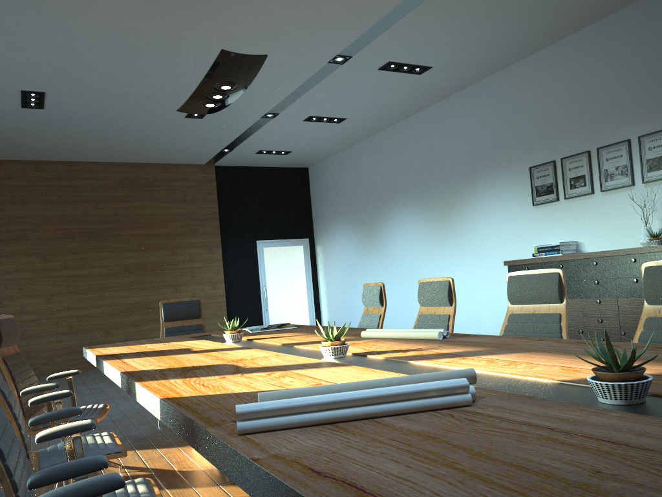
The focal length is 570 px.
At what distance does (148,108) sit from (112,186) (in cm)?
323

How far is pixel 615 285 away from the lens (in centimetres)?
538

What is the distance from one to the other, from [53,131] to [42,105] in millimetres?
1177

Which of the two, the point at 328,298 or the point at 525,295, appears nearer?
the point at 525,295

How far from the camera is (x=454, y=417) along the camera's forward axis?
1.38m

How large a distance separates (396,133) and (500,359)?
25.7 feet

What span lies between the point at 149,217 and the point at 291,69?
5.15m

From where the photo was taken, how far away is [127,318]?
10.5 metres

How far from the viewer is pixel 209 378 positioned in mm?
2349

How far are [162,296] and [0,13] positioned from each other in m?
6.46

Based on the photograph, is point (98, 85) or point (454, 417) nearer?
point (454, 417)

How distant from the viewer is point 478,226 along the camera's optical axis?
26.2 feet

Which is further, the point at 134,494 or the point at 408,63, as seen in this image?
the point at 408,63

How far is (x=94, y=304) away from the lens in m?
10.3

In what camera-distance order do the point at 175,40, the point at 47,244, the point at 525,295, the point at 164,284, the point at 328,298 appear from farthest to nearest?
the point at 328,298 → the point at 164,284 → the point at 47,244 → the point at 175,40 → the point at 525,295

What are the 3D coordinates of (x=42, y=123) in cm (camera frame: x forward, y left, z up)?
(799, 402, 211)

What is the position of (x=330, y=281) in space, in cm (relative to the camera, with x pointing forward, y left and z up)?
(1200, 2, -14)

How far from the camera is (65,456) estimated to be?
2804 millimetres

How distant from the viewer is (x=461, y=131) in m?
8.16

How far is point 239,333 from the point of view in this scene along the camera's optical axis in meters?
4.02

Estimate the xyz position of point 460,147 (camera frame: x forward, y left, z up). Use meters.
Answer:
(8.20, -1.86, 1.83)

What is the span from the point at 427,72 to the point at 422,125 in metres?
1.69

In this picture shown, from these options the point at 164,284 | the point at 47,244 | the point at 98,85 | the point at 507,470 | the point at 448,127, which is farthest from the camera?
the point at 164,284
